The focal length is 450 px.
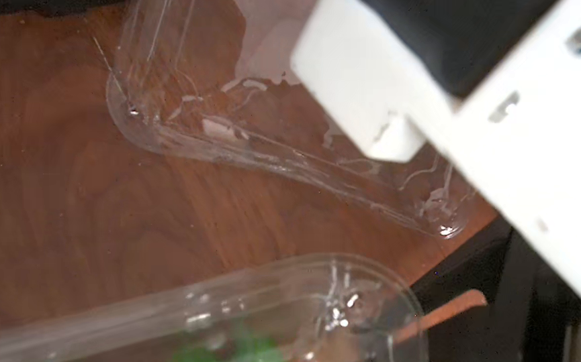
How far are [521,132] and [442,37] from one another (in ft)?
0.07

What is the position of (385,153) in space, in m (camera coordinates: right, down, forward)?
(0.019, -0.005, 0.089)

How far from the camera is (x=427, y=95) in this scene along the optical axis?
0.255 ft

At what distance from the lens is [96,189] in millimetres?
206

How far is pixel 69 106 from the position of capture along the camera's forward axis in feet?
0.70

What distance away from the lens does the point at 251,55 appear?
23.9cm

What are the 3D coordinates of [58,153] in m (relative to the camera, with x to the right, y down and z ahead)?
(-0.086, -0.008, 0.208)

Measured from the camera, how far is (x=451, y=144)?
7.9 cm

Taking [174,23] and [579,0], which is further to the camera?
[174,23]

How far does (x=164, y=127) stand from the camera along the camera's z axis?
220 millimetres

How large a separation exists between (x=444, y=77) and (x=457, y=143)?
0.036 feet

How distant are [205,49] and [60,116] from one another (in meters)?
0.07

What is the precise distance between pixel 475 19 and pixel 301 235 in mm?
154

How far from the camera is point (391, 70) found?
0.262ft

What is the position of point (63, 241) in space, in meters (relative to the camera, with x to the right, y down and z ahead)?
(-0.083, 0.024, 0.197)

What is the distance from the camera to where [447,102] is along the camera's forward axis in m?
0.08

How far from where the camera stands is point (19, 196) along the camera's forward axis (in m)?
0.20

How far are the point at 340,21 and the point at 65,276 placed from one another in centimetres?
15.5

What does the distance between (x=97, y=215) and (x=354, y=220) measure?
10.6 centimetres
